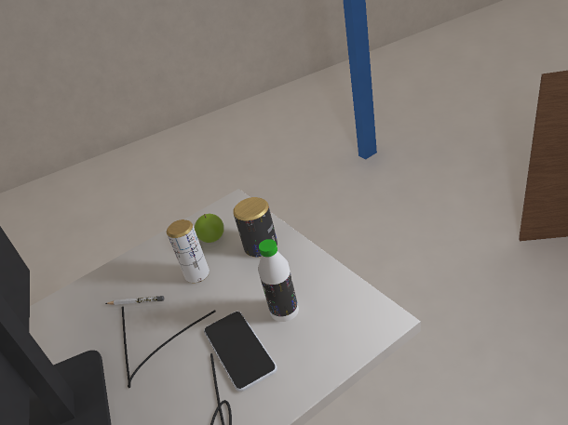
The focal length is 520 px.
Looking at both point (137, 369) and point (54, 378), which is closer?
point (54, 378)

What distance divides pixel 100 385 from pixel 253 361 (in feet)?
0.90

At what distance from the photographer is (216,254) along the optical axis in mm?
1136

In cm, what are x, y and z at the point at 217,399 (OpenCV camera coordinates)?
(-10.9, 30.5, 85.0)

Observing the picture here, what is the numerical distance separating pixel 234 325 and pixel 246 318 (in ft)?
0.10

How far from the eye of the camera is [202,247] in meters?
1.16

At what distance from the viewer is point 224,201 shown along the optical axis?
128.5 cm

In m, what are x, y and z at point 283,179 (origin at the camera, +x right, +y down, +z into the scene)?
(-0.004, -0.185, 2.992)

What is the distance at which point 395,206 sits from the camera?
263.8 cm

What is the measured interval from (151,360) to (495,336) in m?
1.46

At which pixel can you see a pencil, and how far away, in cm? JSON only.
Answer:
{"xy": [137, 300], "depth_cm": 105.3}

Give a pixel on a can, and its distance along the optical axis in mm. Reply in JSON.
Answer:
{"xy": [188, 250], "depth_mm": 1019}

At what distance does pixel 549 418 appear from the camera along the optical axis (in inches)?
66.77

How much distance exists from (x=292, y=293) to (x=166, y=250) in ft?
1.23

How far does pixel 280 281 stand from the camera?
35.27 inches

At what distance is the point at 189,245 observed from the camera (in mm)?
1014

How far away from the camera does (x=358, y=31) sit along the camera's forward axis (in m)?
2.56
